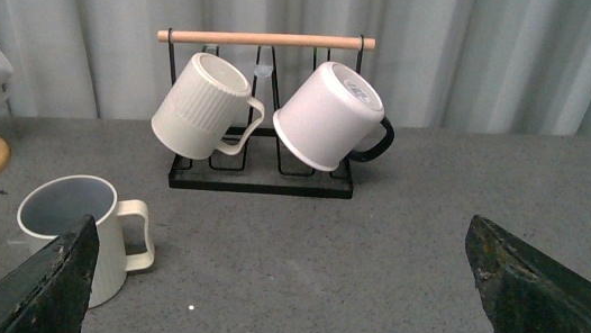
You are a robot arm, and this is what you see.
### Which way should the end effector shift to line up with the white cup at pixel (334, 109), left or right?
Right.

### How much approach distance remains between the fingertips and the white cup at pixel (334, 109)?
~0.324 m.

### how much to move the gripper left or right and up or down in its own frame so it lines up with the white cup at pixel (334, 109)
Right by 0.089 m, down by 0.143 m.

